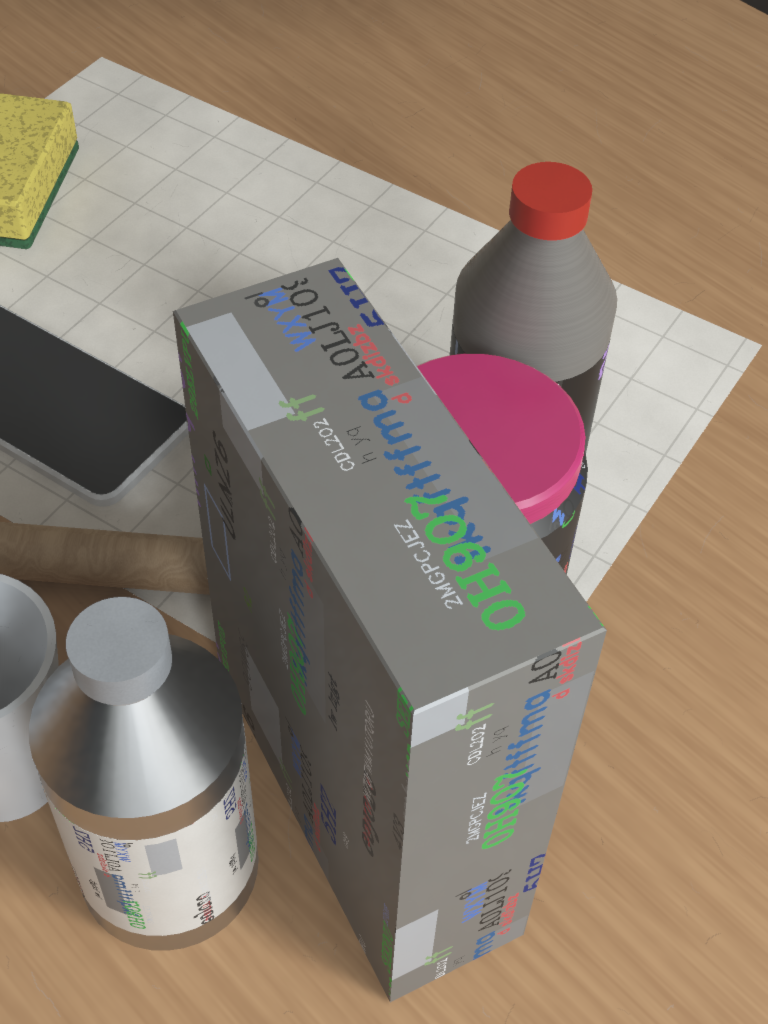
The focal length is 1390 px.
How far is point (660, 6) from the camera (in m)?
0.914
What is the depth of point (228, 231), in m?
0.765
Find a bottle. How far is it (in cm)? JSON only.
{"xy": [147, 777], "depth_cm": 42.5}
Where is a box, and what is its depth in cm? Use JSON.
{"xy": [382, 619], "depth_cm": 35.7}
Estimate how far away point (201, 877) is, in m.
0.477
